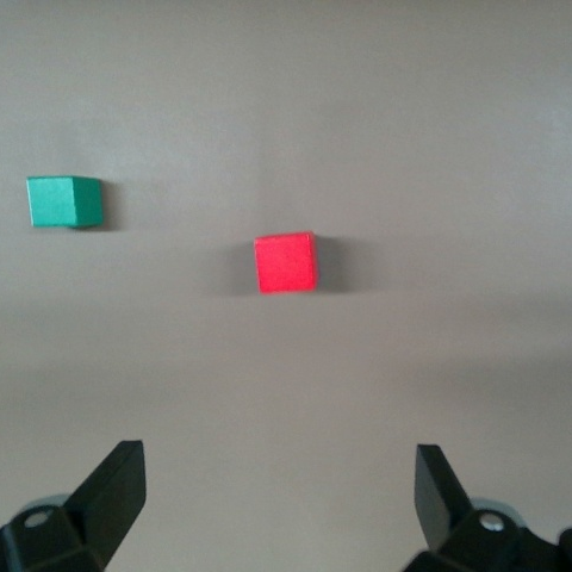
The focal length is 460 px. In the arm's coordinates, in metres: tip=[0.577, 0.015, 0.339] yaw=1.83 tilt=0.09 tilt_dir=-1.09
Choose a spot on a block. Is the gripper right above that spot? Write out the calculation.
Block: pixel (62, 201)
Going straight down, the gripper lands at: (328, 300)
Error right in the image ~ -0.261 m
Error up in the image ~ 0.107 m
Image right, in the arm's axes = (cos(yaw), sin(yaw)) = (cos(1.83), sin(1.83)) = (-0.256, 0.967)
Image up, in the arm's axes = (-sin(yaw), cos(yaw)) = (-0.967, -0.256)
Move = error right * image right + error up * image up = -0.261 * (-0.256, 0.967) + 0.107 * (-0.967, -0.256) = (-0.037, -0.280) m
New position = tip + move = (0.577, 0.015) + (-0.037, -0.280) = (0.540, -0.265) m
Length of the move = sqrt((-0.037)**2 + (-0.280)**2) = 0.282 m
Lined up (within 0.02 m)? 0.282 >= 0.02, so no
